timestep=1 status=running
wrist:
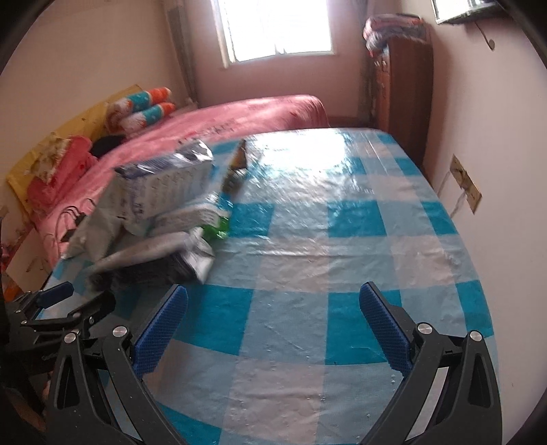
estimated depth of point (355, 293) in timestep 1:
13.5 cm
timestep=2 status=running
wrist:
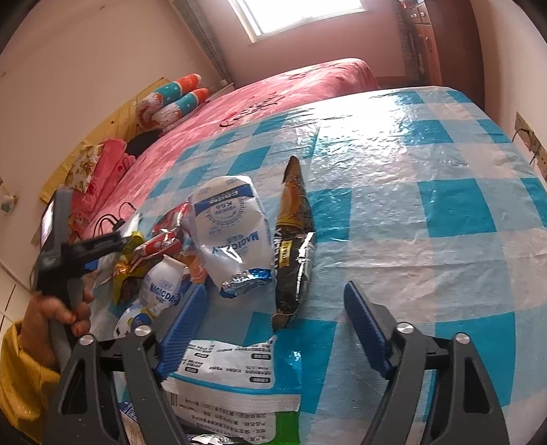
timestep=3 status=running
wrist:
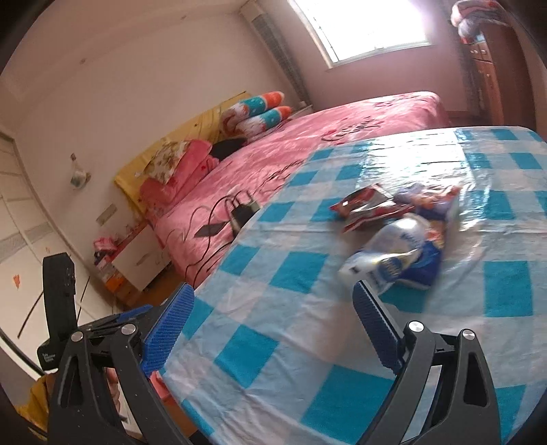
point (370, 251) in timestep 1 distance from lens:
16.0 cm
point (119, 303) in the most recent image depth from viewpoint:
154.9 cm
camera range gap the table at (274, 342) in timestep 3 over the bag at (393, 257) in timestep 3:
2.9 cm
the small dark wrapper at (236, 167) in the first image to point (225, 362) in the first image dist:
25.5 cm
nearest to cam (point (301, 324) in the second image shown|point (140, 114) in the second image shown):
Point (301, 324) in the second image shown
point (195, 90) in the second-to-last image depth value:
183.7 cm
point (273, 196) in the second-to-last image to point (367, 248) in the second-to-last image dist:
10.9 cm
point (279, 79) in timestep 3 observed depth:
258.1 cm
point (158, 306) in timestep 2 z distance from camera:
13.8 cm
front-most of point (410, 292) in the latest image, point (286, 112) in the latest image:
Point (410, 292) in the latest image
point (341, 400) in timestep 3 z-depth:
10.7 cm
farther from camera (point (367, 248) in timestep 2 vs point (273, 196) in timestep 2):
Point (273, 196) in timestep 2
